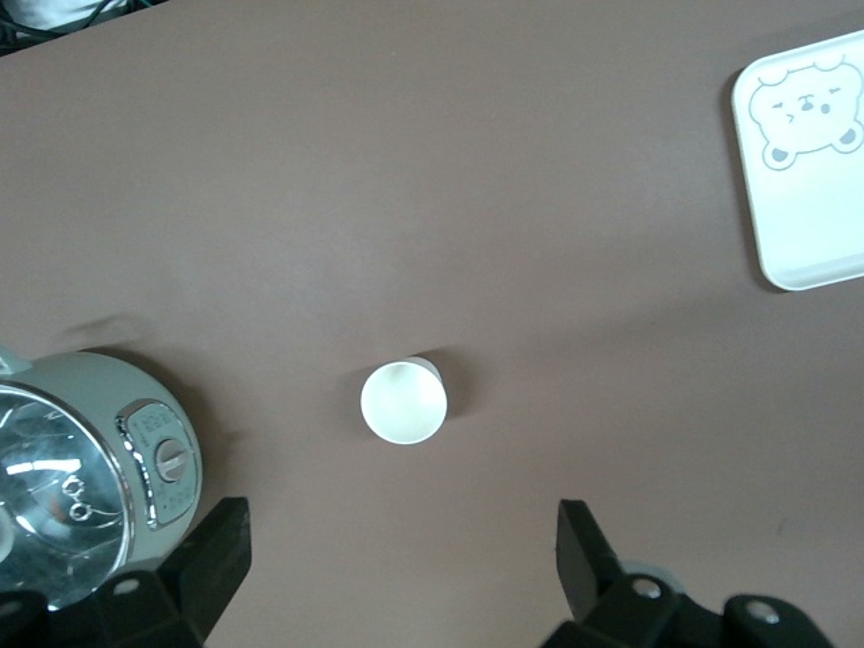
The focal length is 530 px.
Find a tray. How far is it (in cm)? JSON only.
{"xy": [797, 100], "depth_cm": 48.9}
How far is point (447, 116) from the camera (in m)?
0.516
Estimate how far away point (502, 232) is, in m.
0.527
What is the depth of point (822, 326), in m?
0.515
